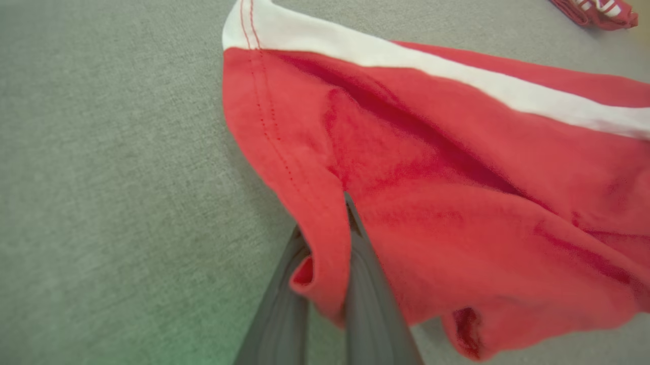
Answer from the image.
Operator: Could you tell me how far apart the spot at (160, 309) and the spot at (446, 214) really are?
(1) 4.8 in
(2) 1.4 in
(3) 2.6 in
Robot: 1
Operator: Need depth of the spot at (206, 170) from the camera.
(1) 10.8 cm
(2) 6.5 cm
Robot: 1
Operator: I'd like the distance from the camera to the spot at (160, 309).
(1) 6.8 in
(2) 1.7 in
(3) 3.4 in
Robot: 3
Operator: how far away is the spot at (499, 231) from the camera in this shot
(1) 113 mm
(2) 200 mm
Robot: 1
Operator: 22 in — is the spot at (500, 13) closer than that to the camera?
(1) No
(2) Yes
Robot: 2
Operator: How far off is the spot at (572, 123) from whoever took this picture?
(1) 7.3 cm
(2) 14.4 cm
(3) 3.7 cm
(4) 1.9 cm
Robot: 2
